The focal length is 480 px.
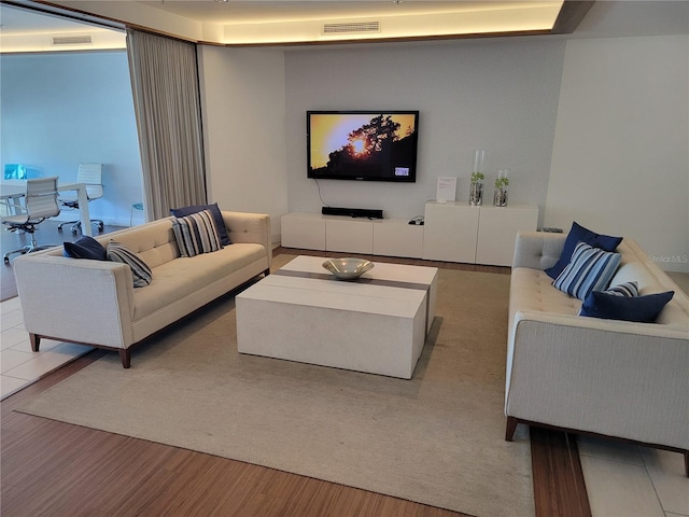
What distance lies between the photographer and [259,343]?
10.8ft

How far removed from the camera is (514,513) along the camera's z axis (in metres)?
1.98

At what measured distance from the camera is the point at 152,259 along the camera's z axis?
3979 mm

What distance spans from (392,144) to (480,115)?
1061 mm

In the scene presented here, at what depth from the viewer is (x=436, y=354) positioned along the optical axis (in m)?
3.34

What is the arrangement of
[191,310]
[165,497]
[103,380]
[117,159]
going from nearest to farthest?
1. [165,497]
2. [103,380]
3. [191,310]
4. [117,159]

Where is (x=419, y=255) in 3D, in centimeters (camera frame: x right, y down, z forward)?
(89, -3, 575)

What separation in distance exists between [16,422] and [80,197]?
160 inches

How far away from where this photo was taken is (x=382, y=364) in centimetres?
303

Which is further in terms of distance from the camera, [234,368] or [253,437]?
[234,368]

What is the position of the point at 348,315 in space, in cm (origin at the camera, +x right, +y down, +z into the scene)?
(2, 35, 302)

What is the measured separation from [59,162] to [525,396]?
309 inches

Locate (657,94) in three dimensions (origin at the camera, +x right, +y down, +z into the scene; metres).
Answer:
(3.18, -1.67, 4.91)

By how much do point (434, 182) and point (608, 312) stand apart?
12.4 feet

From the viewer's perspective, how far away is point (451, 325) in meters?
3.83

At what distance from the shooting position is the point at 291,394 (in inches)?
112

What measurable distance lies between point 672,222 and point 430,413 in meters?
4.07

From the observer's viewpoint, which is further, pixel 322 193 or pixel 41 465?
pixel 322 193

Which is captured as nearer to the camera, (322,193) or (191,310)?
(191,310)

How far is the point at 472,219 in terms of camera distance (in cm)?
543

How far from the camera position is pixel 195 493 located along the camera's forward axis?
6.83 ft

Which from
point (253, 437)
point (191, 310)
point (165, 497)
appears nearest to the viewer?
point (165, 497)

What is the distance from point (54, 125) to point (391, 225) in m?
5.60
